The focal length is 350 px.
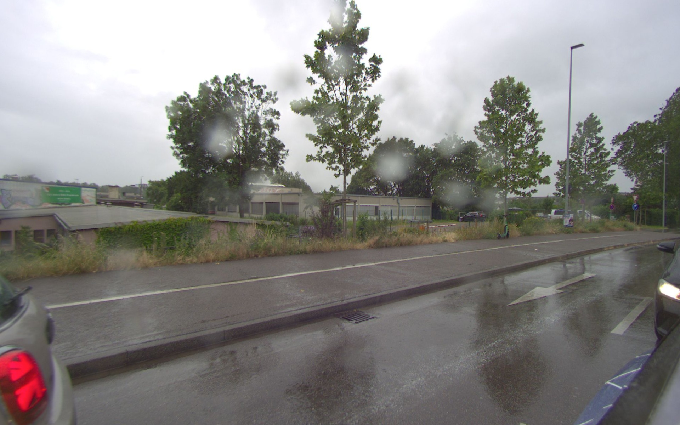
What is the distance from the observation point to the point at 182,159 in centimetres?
3451

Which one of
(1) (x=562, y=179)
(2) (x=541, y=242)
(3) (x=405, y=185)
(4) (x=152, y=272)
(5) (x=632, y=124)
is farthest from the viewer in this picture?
(3) (x=405, y=185)

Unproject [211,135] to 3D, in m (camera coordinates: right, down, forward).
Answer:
(-11.25, -6.41, 31.87)

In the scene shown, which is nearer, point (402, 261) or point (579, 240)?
point (402, 261)

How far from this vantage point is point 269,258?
8.65 metres

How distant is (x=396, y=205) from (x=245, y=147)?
104ft

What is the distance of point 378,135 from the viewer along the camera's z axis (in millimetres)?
12983

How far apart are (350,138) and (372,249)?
3450 mm

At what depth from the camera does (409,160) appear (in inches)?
2806

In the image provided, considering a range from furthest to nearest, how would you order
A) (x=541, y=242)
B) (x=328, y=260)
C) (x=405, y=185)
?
(x=405, y=185) → (x=541, y=242) → (x=328, y=260)

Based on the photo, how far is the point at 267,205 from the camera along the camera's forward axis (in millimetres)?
53941

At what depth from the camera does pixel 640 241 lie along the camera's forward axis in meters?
18.5

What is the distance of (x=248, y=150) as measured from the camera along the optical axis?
35.7 metres

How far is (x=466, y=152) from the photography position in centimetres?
6325

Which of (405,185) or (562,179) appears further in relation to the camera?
(405,185)

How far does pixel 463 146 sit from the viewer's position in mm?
63211

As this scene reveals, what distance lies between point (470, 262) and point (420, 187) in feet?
205

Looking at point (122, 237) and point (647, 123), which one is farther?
point (647, 123)

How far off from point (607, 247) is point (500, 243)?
208 inches

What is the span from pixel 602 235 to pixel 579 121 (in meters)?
11.1

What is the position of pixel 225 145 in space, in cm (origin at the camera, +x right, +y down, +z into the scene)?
(-1015, -557, 3244)

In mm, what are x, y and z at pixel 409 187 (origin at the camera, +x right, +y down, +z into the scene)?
(15227, -4137, 72240)

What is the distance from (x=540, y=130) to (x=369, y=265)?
16.5 metres
